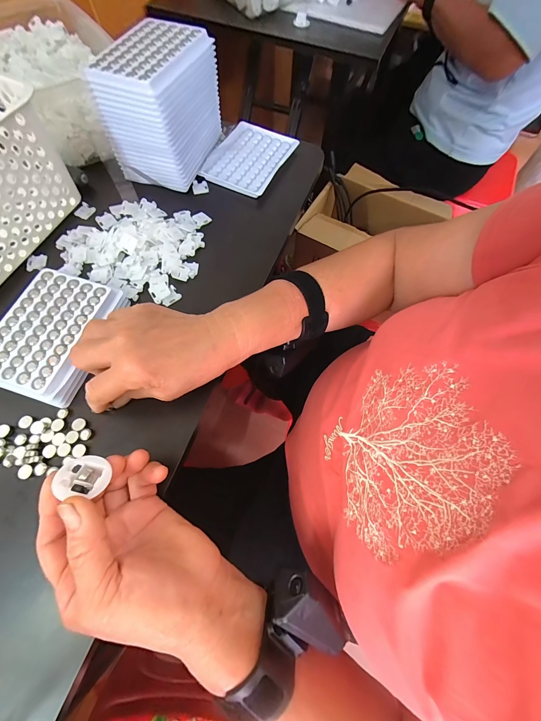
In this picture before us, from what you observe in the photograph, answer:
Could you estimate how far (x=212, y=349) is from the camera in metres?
0.239

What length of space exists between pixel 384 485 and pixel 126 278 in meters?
0.332

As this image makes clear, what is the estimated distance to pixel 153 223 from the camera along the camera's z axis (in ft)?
1.142

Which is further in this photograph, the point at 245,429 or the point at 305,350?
the point at 245,429

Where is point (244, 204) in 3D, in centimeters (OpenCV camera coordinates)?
(-3.6, -22.4, 40.8)

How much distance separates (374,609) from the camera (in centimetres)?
17.7

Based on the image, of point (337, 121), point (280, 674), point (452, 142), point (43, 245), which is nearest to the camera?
point (280, 674)

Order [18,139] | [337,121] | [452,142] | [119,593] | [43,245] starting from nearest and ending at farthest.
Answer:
[119,593], [18,139], [43,245], [452,142], [337,121]

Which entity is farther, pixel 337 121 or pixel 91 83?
pixel 337 121

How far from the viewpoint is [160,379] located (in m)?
0.221

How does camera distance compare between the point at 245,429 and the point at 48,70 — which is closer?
the point at 48,70

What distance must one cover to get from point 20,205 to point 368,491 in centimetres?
43.7

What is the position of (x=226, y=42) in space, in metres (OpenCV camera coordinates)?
(-0.094, -0.682, 0.613)

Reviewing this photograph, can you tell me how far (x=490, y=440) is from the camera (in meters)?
0.163

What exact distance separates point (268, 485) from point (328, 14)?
0.927 meters

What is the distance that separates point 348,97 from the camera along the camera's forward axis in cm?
67.4

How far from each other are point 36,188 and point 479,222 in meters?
0.442

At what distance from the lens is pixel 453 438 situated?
17.8 centimetres

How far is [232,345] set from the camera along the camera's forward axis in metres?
0.247

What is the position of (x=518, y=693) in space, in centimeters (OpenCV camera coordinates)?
(10.5, 14.1, 11.7)

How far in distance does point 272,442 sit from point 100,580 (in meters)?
0.840

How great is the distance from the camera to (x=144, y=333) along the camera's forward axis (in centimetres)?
22.6

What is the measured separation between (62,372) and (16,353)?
4.9 centimetres
